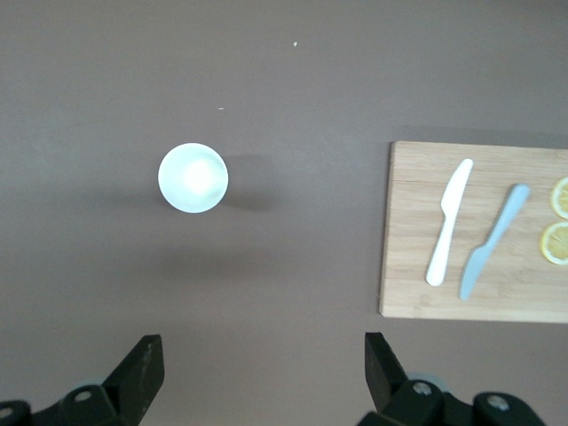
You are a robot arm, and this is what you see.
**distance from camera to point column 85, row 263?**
18.2 in.

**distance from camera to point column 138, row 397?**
4.9 in.

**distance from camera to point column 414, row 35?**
17.5 in.

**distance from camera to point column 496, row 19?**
17.5 in.

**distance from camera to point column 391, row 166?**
17.7 in.

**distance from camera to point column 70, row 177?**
17.7 in.

